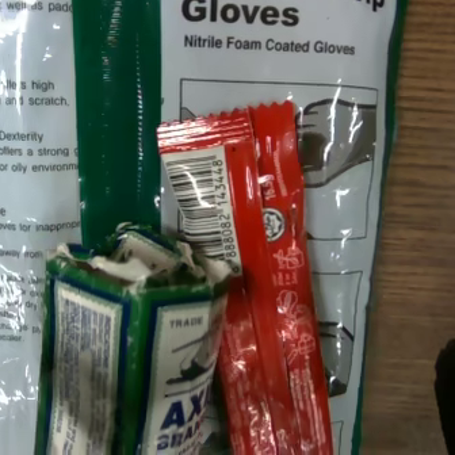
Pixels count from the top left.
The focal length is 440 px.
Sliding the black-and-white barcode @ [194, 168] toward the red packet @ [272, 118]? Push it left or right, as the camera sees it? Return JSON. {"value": "right"}
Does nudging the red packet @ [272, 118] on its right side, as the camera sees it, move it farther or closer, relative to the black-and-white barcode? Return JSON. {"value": "closer"}
